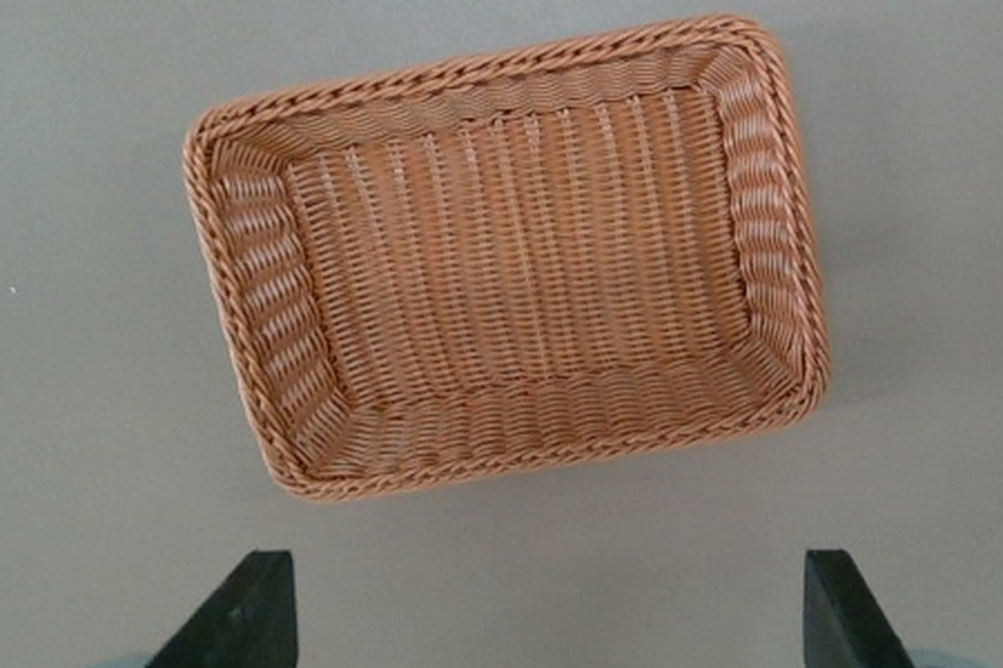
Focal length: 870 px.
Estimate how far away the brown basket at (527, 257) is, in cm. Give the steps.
Real size ~ 34.0 cm
Edge pixels: (222, 311), (806, 211)
Size in pixels = sqrt((806 - 222)**2 + (311 - 211)**2) = 592 px
Distance from the camera = focal length * real size / size in pixels = 870 * 34.0 / 592 = 50.0 cm
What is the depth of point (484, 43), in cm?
53.3
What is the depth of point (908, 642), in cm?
60.0
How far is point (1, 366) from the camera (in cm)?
56.2
